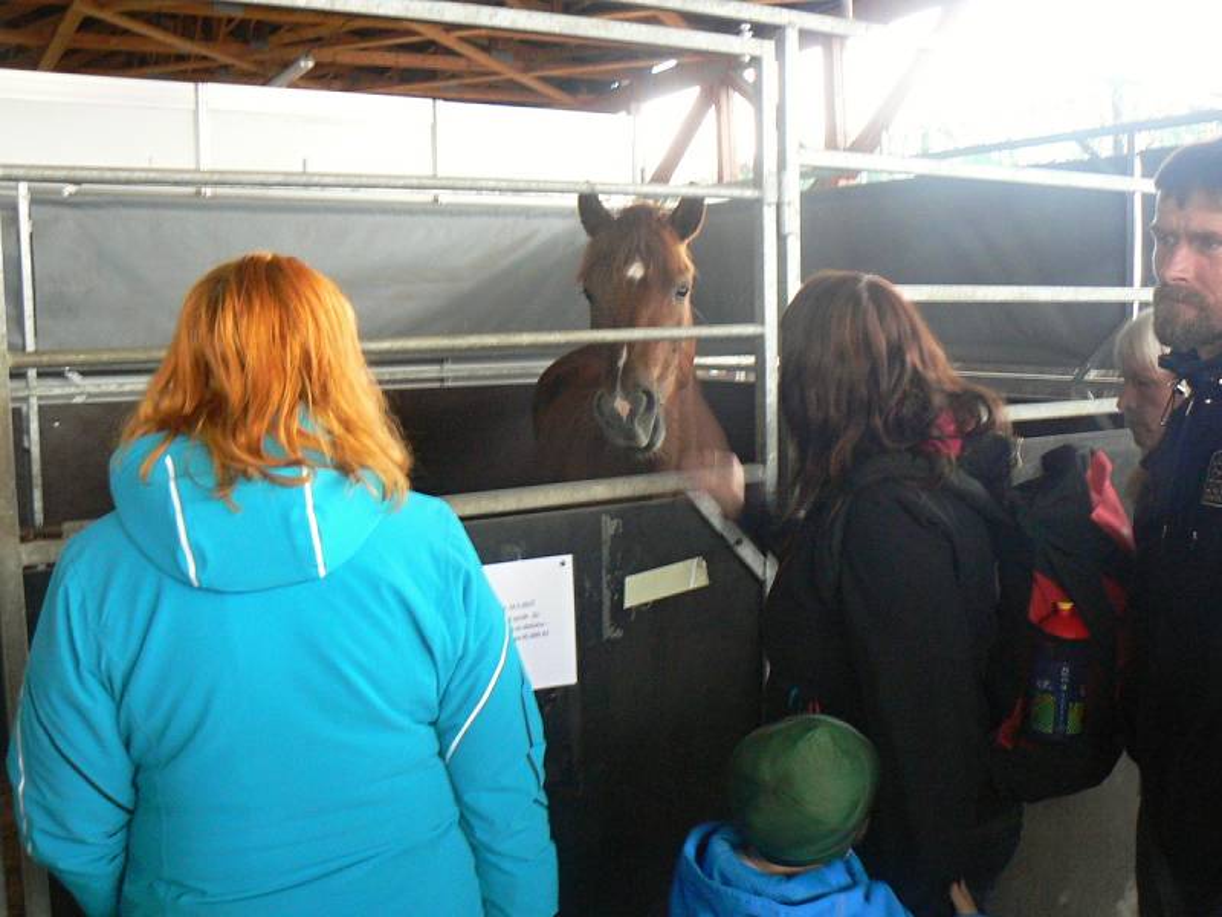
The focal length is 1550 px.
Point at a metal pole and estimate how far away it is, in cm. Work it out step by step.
Position in the image: (769, 285)
Edges: (769, 51), (769, 505)
Span in pixels = 505 - 51 = 454 px
Physical span ≈ 86.0 cm
Distance = focal length * physical span / span in pixels = 1550 * 86.0 / 454 = 293.6 cm
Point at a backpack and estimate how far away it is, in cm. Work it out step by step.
Position in the image: (1036, 576)
Edges: (966, 473), (1094, 784)
Span in pixels = sqrt((1094 - 966)^2 + (784 - 473)^2) = 336 px
Physical span ≈ 56.4 cm
Distance = focal length * physical span / span in pixels = 1550 * 56.4 / 336 = 260.2 cm
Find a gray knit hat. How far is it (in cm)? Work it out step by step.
Position in the image: (802, 789)
Edges: (755, 848), (853, 728)
Span in pixels = sqrt((853 - 755)^2 + (848 - 728)^2) = 155 px
Physical span ≈ 22.7 cm
Distance = focal length * physical span / span in pixels = 1550 * 22.7 / 155 = 227.0 cm
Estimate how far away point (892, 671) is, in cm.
239.5
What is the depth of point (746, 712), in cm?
299.0
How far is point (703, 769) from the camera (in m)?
2.95
